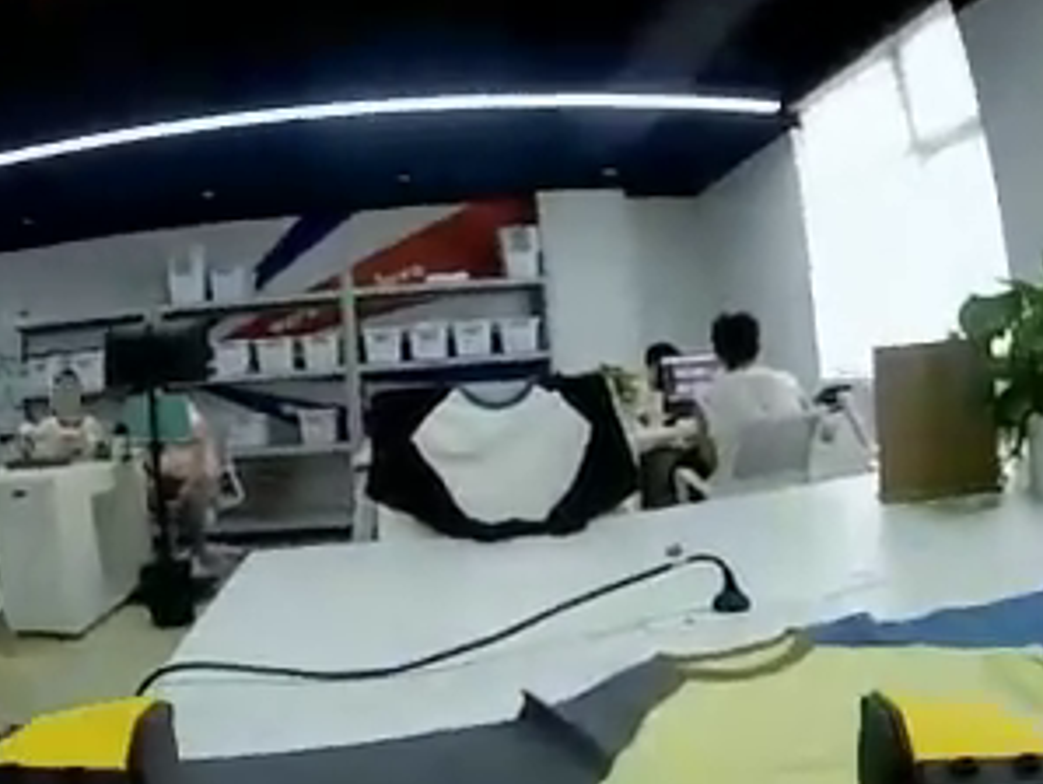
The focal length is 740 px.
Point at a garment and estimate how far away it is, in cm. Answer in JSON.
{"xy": [519, 467], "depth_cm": 129.4}
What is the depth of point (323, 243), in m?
5.380
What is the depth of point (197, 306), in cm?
509.5
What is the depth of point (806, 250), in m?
4.478
